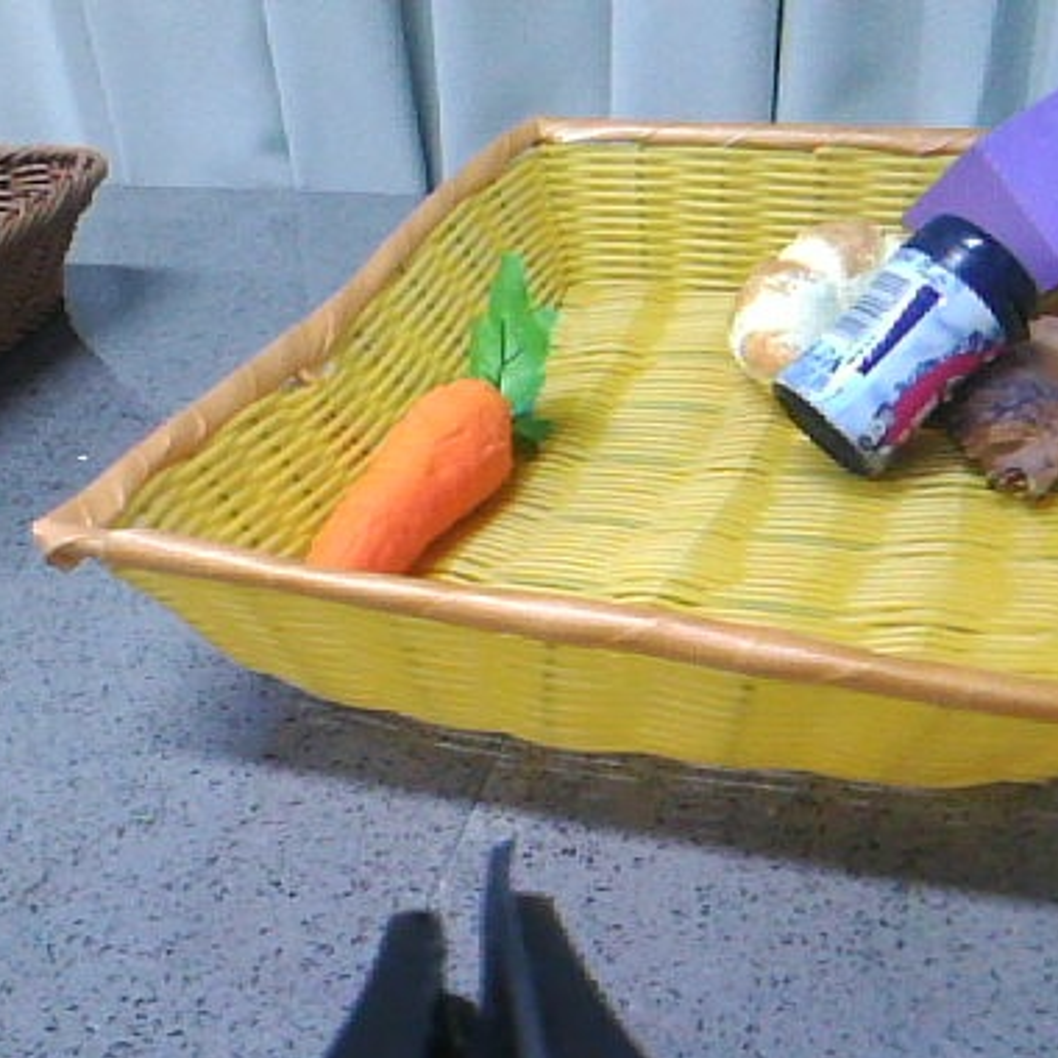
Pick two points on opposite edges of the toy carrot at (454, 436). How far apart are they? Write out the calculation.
Real size ≈ 3.9 cm
Endpoints: (410, 406), (507, 472)
Apparent size = √((507 − 410)² + (472 − 406)²) = 117 px
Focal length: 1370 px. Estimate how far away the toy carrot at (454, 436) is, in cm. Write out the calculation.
Depth = focal length × real size ÷ apparent size = 1370 × 3.9 ÷ 117 = 45.7 cm
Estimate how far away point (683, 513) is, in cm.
46.6
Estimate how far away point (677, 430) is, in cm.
51.6
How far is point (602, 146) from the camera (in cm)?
60.2
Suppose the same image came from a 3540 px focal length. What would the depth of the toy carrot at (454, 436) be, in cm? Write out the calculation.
Depth = focal length × real size ÷ apparent size = 3540 × 3.9 ÷ 117 = 118.0 cm
